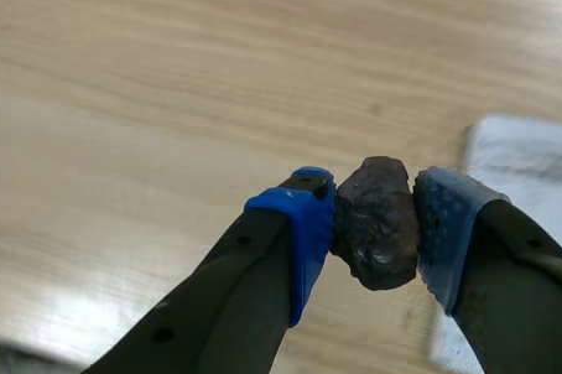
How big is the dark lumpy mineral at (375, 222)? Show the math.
Actual size: about 3.6 cm
Edges: (375, 157), (375, 289)
Apparent size = 289 - 157 = 132 px
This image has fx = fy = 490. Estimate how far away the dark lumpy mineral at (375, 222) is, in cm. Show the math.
Distance from the camera = focal length * actual size / apparent size = 490 * 3.6 / 132 = 13.4 cm
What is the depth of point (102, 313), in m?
0.229
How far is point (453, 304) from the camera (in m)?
0.124
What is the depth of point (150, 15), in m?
0.224
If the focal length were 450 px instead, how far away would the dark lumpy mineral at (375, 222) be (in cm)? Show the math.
Distance from the camera = focal length * actual size / apparent size = 450 * 3.6 / 132 = 12.3 cm
